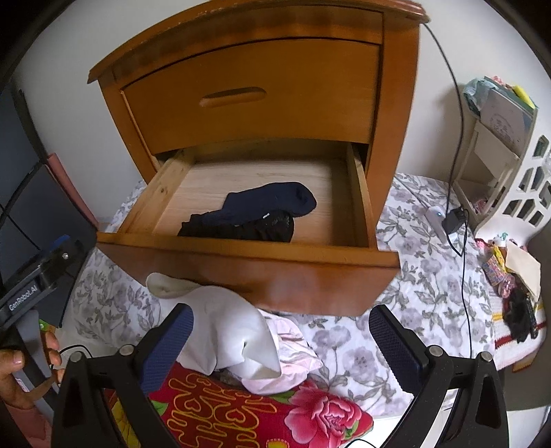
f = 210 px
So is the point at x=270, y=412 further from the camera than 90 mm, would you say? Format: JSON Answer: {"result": true}
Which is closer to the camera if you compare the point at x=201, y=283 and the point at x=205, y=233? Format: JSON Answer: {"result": "point at x=201, y=283"}
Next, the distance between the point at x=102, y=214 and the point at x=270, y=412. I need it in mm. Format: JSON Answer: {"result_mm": 1766}
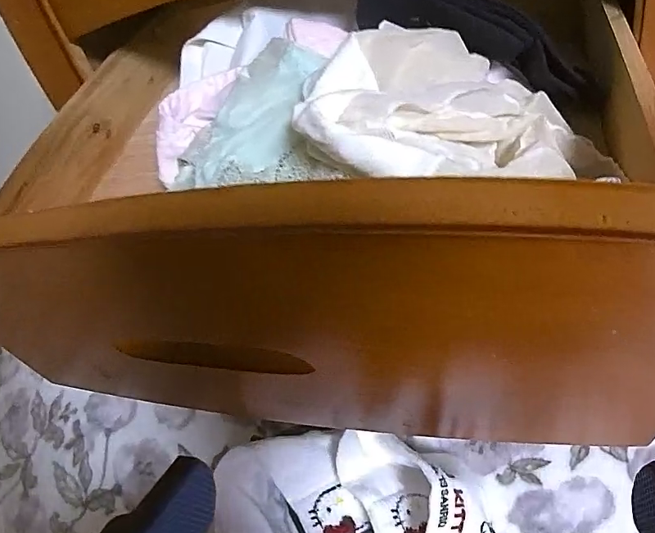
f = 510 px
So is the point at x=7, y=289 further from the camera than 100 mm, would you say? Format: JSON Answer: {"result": true}
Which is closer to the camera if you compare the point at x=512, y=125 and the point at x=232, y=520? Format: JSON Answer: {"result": "point at x=512, y=125"}
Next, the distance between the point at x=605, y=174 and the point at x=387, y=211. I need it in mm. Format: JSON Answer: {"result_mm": 151}
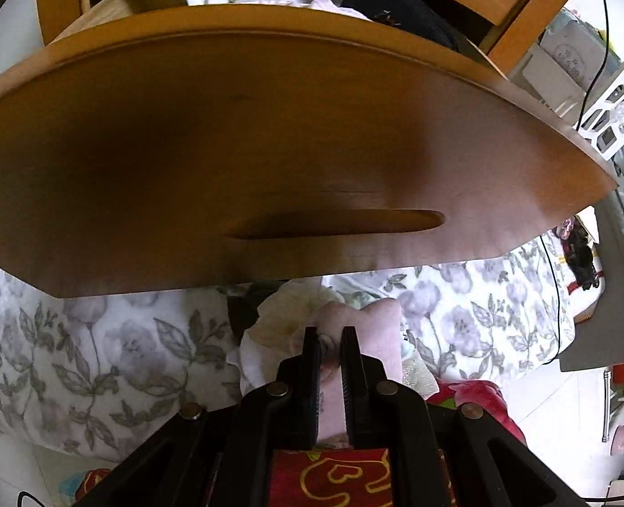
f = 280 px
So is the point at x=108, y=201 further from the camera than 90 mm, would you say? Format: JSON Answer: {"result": false}
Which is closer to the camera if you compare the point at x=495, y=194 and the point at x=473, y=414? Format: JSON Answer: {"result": "point at x=473, y=414"}
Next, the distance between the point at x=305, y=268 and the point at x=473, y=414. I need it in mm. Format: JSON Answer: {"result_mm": 119}
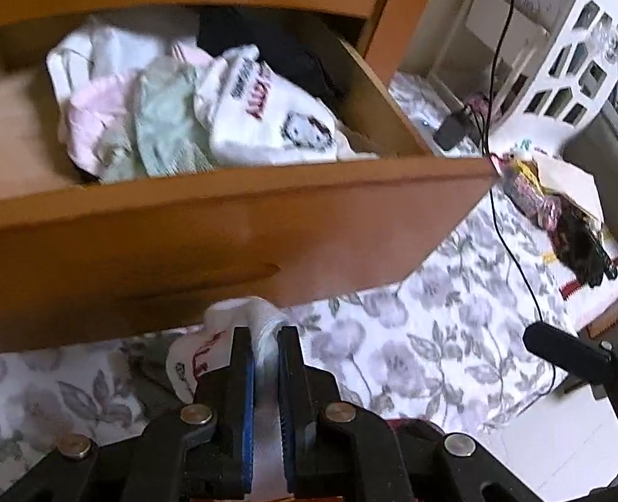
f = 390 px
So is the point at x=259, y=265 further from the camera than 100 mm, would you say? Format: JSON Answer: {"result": true}
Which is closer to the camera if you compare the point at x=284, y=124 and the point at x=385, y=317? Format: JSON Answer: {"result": "point at x=284, y=124"}
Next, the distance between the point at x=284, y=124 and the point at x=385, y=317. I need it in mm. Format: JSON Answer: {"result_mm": 301}
